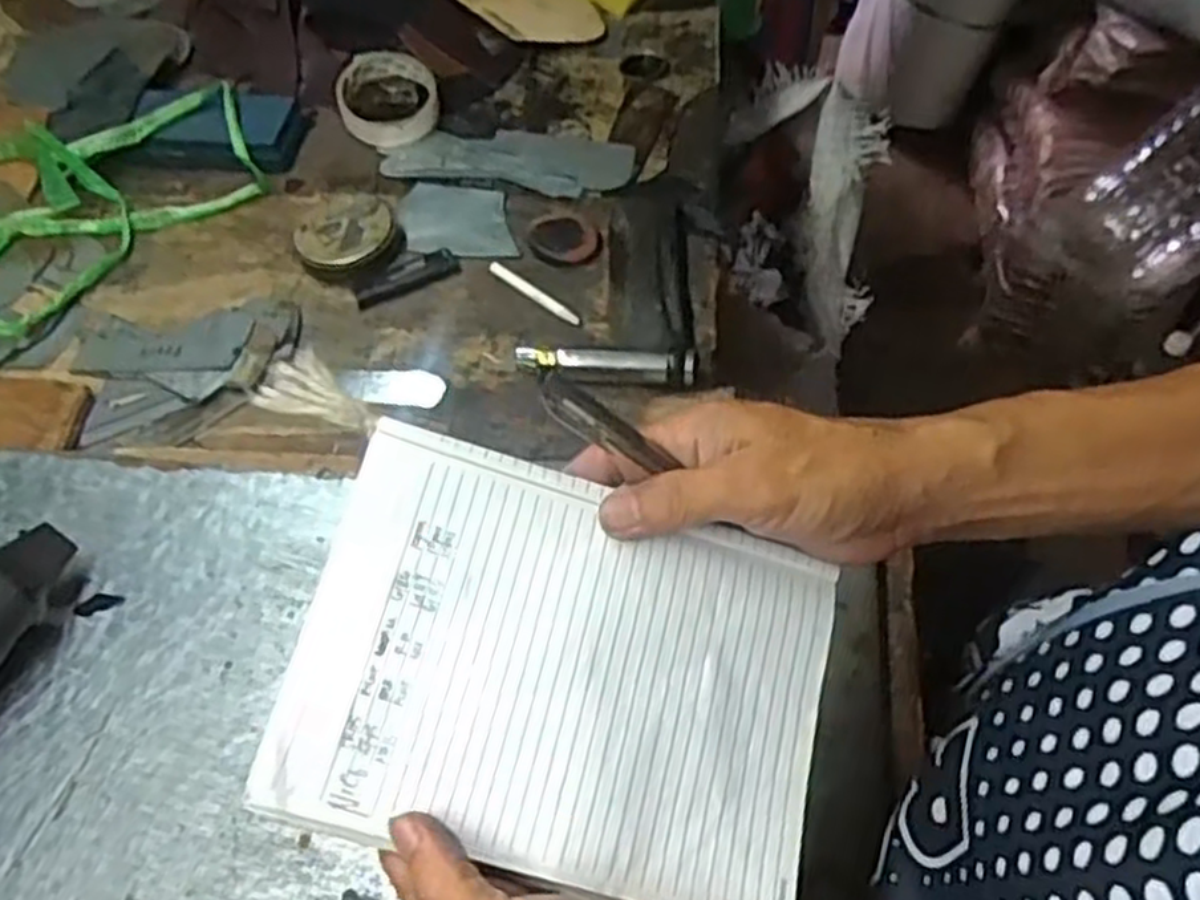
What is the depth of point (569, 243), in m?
0.736
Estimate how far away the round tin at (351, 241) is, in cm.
74.1
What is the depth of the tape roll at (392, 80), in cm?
84.7
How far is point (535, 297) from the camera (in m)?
0.709
